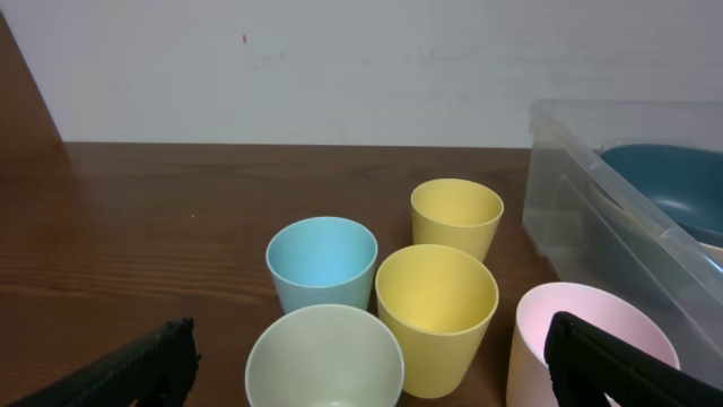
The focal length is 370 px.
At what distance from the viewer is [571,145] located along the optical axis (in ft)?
0.968

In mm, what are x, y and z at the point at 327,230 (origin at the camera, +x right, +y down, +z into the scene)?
(-29, 20, 285)

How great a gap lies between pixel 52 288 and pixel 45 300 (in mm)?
13

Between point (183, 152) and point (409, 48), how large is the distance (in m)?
0.388

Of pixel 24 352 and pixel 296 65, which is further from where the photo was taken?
pixel 296 65

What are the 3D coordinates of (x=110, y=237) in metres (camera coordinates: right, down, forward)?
(-0.280, 0.037, 0.401)

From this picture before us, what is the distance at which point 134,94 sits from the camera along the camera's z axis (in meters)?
0.575

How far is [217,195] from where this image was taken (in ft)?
1.566

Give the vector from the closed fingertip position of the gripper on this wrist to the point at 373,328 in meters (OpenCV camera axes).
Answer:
(0.006, 0.035, 0.107)

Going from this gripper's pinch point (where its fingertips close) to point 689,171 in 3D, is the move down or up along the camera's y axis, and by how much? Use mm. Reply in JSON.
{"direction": "up", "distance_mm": 67}

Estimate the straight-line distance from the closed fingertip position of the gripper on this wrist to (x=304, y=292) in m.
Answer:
0.137

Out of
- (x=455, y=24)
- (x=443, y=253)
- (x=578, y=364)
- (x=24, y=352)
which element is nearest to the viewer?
(x=578, y=364)

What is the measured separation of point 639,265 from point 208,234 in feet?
1.274

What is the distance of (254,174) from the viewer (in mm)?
522

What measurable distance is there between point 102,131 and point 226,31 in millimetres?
288

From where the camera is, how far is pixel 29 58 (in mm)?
552

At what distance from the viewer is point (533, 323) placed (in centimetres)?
22.6

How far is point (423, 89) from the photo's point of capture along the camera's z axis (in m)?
0.555

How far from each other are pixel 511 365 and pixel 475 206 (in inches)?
5.58

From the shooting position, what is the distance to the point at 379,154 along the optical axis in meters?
0.582

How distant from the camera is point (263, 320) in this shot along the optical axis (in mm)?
308

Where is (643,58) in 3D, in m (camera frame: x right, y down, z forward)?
(0.398, -0.209, 0.517)

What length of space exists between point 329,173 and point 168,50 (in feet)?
0.991

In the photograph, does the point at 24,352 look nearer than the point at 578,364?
No

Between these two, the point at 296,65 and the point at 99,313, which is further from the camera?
the point at 296,65

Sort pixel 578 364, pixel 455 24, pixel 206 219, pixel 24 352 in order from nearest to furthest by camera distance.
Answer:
pixel 578 364 → pixel 24 352 → pixel 206 219 → pixel 455 24

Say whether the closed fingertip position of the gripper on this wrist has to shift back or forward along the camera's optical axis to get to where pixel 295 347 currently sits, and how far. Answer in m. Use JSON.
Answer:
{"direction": "forward", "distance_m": 0.111}
